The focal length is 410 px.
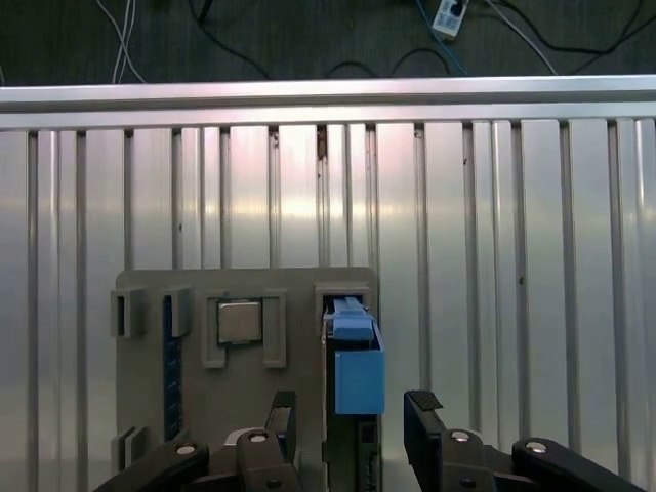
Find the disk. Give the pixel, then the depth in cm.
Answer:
(354, 370), 16.9 cm

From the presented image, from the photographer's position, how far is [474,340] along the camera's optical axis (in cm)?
33.1

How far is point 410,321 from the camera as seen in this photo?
329 mm

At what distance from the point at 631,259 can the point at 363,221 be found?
0.223 m

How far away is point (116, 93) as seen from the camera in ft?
1.097

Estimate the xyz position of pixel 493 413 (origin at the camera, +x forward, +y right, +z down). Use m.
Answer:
(0.327, 0.136, 0.132)

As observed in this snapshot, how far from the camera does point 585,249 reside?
33.1 cm

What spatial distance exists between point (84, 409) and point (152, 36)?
47.20 inches

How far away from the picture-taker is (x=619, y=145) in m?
0.332

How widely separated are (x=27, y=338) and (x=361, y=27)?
1176mm

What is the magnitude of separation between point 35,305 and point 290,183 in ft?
0.768

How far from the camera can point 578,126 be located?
333mm

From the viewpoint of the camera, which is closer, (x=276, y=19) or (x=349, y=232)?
(x=349, y=232)

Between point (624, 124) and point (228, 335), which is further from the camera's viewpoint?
point (624, 124)

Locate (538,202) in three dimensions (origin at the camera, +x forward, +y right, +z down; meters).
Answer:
(0.332, 0.175, -0.040)

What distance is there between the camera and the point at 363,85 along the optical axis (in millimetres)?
333

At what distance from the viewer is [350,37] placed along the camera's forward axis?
3.887ft

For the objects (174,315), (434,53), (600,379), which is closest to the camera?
(174,315)
